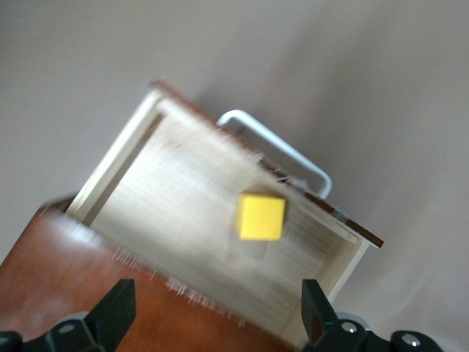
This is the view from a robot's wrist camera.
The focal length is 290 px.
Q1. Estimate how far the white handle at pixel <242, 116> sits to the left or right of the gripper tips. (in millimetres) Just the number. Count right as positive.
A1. 18

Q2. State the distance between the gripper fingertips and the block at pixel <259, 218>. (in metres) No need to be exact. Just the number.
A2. 0.20

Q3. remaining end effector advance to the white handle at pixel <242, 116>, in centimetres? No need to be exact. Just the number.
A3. 27

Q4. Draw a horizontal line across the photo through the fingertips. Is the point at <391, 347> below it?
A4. yes

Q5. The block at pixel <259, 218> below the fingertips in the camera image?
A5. no

